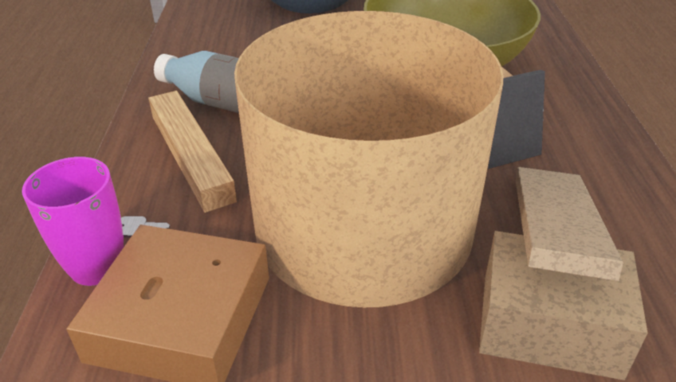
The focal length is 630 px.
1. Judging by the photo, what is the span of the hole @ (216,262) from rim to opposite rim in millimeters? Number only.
6
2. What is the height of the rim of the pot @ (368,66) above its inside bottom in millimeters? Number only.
146
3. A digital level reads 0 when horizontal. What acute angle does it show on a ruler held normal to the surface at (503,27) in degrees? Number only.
38
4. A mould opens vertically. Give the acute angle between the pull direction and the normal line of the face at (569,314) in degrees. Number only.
1
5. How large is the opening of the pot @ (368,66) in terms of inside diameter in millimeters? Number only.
184
